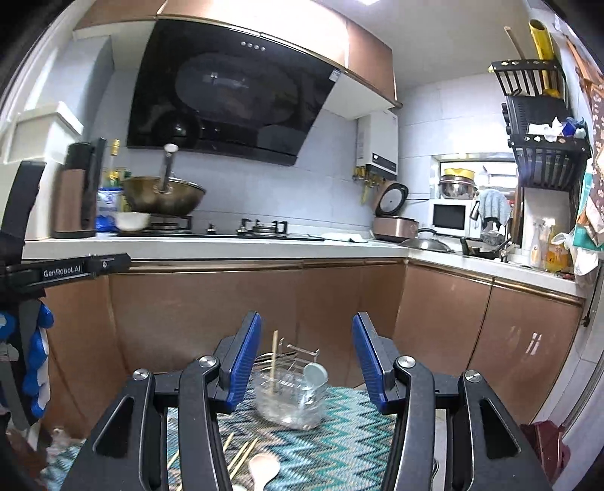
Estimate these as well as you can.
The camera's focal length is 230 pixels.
camera range to the brass-coloured wok seen at (164, 195) (inches): 23
measured depth of the spot at pixel (170, 282) (inches): 20
the spot at pixel (243, 145) depth value (inches): 40
the pale spoon seen at (315, 376) depth estimate (inches): 15
viewer distance to the white countertop seen at (196, 245) (inches): 21
distance between the pale spoon seen at (315, 376) and the brass-coloured wok seen at (164, 195) (inches): 25
the spot at pixel (211, 107) depth from viewpoint (inches): 29
